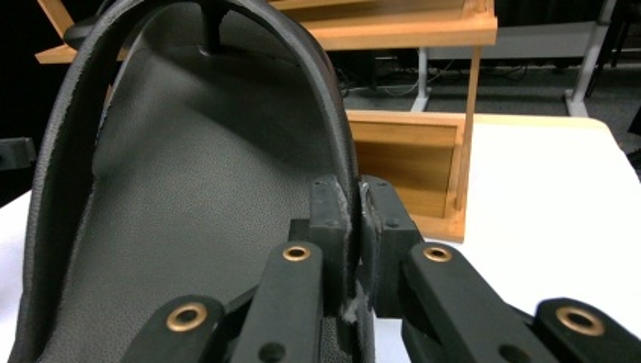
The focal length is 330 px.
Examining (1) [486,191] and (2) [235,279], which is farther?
(1) [486,191]

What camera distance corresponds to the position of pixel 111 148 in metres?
0.174

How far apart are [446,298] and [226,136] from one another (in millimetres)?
139

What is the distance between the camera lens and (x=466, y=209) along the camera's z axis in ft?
1.104

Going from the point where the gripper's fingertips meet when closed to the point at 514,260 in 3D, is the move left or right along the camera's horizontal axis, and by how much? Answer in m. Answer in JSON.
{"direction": "right", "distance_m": 0.160}

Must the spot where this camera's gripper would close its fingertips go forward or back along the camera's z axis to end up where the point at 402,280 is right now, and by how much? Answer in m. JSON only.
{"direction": "back", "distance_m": 0.036}

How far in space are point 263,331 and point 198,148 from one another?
136 mm

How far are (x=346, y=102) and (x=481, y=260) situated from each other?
6.165 ft

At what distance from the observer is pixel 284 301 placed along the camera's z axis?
0.059m

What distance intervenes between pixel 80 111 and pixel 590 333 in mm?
199

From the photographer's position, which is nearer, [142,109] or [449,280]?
[449,280]

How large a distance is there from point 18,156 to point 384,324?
35.6cm

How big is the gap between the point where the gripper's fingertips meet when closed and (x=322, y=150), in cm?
4.9

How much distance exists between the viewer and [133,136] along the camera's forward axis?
176 millimetres

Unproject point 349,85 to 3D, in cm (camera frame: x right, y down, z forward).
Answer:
(20.8, -65.2, 220.5)

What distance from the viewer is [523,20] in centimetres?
184.2

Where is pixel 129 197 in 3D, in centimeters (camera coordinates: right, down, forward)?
(-9.6, 0.8, 16.5)

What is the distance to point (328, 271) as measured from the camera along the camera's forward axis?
3.14 inches

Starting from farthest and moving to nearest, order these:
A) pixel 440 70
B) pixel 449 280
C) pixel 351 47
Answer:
pixel 440 70 > pixel 351 47 > pixel 449 280

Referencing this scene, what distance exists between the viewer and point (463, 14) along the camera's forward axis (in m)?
0.220

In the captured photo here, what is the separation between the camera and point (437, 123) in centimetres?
46.6

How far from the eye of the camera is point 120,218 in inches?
6.34

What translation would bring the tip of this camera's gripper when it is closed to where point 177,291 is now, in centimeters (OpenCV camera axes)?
(-6.7, 3.7, 2.2)

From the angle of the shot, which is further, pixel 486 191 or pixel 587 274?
pixel 486 191

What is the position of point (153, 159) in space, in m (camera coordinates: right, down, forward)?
(-0.087, -0.012, 0.171)

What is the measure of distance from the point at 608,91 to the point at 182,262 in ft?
7.326

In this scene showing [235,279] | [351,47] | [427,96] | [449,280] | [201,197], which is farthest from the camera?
[427,96]
